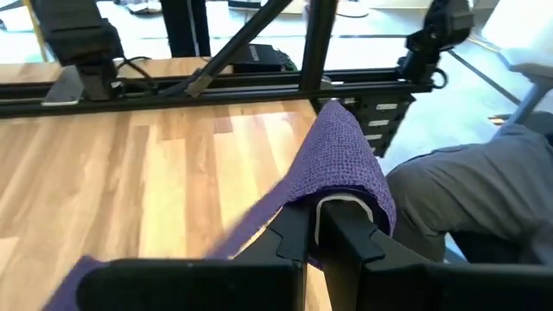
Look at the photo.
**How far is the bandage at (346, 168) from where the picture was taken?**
Roughly 9.9 cm.

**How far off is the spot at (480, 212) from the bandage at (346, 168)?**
Close to 52.8 cm.

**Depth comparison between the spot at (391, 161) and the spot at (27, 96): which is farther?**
The spot at (391, 161) is further away.

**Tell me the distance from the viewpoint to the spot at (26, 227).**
Somewhere near 31.9 cm.

